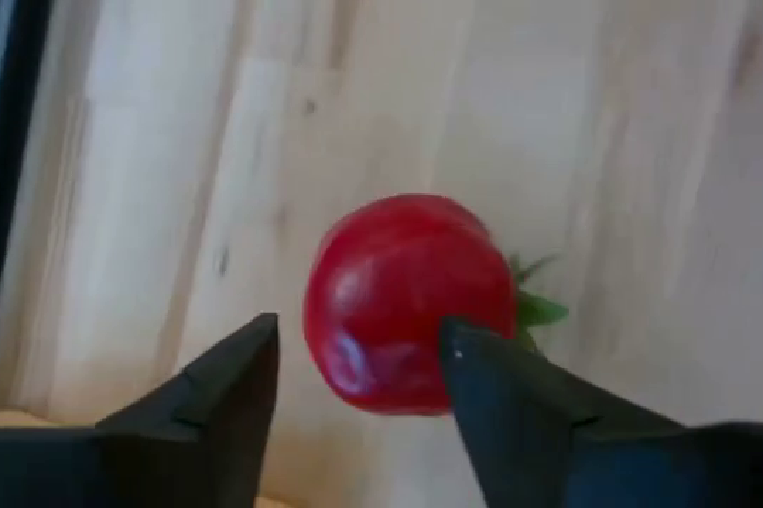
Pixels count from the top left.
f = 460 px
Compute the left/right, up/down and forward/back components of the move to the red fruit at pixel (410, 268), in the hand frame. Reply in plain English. 0.5 in to the right, 0.5 in up and 0.4 in forward in the gripper frame.
